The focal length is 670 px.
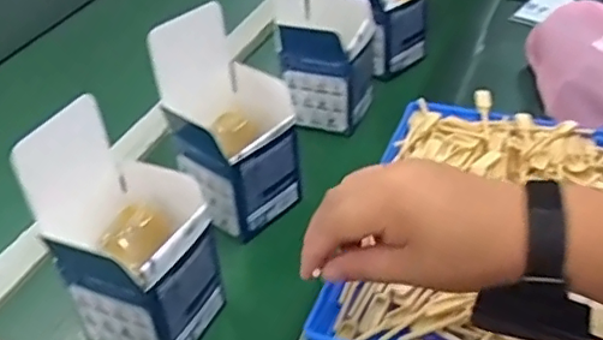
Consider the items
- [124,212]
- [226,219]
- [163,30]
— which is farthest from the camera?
[226,219]

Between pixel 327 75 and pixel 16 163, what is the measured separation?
0.346 meters

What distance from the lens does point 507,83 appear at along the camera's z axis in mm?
805

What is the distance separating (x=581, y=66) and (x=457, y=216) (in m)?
0.382

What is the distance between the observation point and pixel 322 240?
0.402m

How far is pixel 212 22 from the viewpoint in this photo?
571mm

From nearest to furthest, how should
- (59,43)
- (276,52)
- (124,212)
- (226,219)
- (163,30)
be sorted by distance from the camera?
(124,212), (163,30), (226,219), (276,52), (59,43)

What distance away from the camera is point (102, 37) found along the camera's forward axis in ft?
3.772

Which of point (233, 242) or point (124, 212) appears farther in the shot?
point (233, 242)

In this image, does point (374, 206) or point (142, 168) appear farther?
point (142, 168)

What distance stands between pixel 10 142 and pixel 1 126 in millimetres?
34

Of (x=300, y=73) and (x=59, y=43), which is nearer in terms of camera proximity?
(x=300, y=73)

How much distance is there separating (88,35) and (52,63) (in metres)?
0.077

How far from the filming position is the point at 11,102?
3.733 ft

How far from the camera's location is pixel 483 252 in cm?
37.8

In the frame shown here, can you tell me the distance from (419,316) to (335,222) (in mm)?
147

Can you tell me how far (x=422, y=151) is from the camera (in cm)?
62.2

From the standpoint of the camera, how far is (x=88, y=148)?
0.475 metres

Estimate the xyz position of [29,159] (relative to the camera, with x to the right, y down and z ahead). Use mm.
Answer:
(-174, -7, 430)

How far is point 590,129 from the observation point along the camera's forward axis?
0.643 metres

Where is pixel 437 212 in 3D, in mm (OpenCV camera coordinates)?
(78, 24, 380)

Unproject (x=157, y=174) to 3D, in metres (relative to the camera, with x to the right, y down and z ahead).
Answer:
(-0.106, 0.004, 0.495)

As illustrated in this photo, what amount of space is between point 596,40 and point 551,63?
0.050 m
